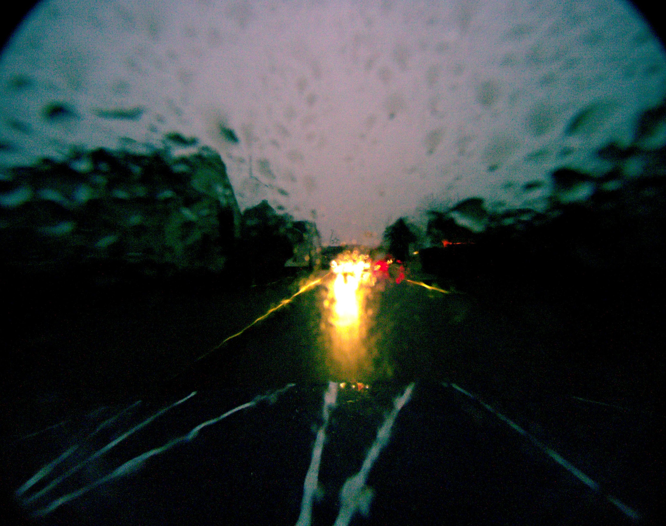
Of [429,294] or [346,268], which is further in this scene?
[346,268]

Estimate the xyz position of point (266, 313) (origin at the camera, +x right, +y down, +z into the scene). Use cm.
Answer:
(-235, 165, 808)

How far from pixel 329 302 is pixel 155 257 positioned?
10.3 metres

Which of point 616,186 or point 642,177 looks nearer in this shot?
point 642,177

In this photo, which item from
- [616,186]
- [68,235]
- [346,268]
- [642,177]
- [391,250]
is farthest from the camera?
[391,250]

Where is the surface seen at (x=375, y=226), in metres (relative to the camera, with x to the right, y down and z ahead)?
(7.60, -7.18, 43.11)

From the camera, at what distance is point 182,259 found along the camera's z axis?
46.1 feet

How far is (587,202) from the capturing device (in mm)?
10402

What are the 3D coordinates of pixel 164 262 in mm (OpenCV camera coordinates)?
(-9367, -199, 12876)

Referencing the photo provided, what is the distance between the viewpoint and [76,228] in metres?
13.1

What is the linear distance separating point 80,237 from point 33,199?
3.59 metres

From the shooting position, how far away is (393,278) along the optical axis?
25372 millimetres

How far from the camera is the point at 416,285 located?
17.1 metres

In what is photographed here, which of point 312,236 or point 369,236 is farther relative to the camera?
point 312,236

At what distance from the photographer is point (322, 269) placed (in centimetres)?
3794

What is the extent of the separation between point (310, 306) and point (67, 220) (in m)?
15.1

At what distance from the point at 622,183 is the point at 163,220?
23.1 m

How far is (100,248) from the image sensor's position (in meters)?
13.0

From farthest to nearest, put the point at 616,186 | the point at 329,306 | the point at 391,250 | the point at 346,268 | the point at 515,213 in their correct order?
the point at 391,250
the point at 515,213
the point at 346,268
the point at 616,186
the point at 329,306

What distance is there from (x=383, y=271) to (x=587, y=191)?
2826 centimetres

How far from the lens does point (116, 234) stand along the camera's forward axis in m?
12.9

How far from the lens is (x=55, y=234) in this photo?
1320 centimetres

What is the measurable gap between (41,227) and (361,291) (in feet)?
60.8
